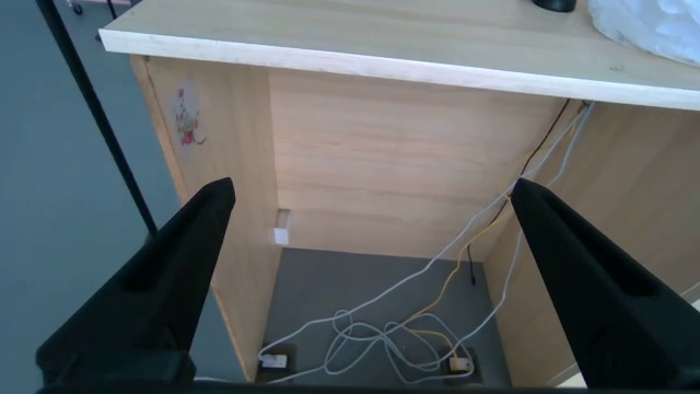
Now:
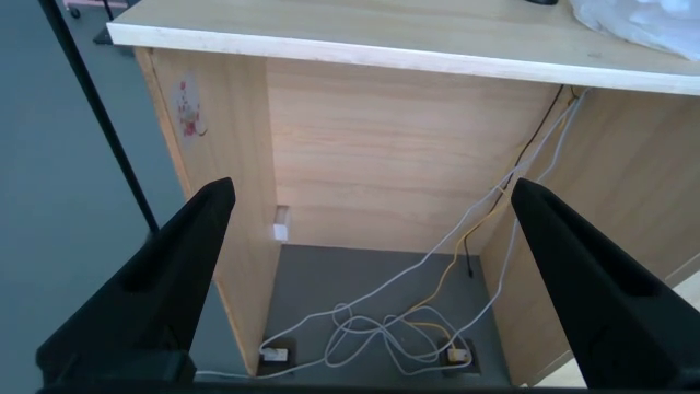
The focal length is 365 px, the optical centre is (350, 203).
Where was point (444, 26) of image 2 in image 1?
[457, 35]
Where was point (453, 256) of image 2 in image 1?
[456, 263]
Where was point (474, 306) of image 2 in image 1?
[477, 315]
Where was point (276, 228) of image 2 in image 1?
[276, 231]
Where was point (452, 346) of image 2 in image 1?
[454, 355]
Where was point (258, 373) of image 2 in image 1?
[257, 380]
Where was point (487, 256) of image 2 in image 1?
[490, 263]
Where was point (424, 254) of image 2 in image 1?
[428, 260]
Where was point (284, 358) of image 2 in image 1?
[284, 365]
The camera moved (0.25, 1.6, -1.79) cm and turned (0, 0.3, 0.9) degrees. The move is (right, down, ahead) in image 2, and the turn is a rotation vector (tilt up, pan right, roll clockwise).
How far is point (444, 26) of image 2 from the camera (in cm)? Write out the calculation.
Match in image 1: (457, 35)
Lens distortion: small
Without the rotation = (457, 35) rotated by (0, -0.3, -0.9) degrees = (452, 34)
Shift in x = 452 - 444 = 8 px, too small to triangulate
Estimated depth ≈ 34.0 cm
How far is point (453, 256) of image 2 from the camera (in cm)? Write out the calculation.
Match in image 1: (456, 263)
Lens distortion: small
Without the rotation = (456, 263) rotated by (0, -0.3, -0.9) degrees = (455, 261)
Shift in y = 261 - 256 = 5 px, too small to triangulate
Estimated depth ≈ 135.2 cm
